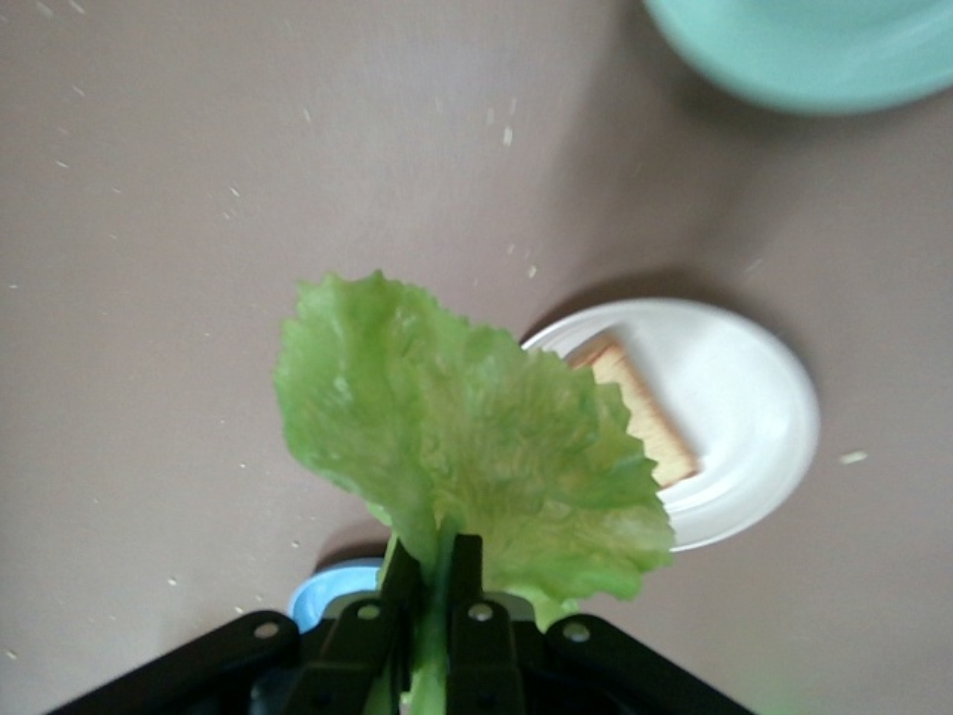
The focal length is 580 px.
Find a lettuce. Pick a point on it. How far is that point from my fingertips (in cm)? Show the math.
Where the fingertips would meet: pixel (442, 569), depth ~ 16.4 cm
Lettuce: pixel (457, 431), depth ~ 14.4 cm
Forward = object depth - fingertip depth = 14.4 - 16.4 = -2.0 cm
Right of the fingertips ~ 0.5 cm
Down from the fingertips ~ -4.2 cm
Total distance = sqrt(forward**2 + right**2 + down**2) = sqrt((-2.0)**2 + 0.5**2 + (-4.2)**2) = 4.7 cm
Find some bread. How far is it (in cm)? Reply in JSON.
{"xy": [600, 353], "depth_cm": 33.0}
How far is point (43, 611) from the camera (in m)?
0.641
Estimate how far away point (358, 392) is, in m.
0.139
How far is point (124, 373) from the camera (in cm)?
42.9
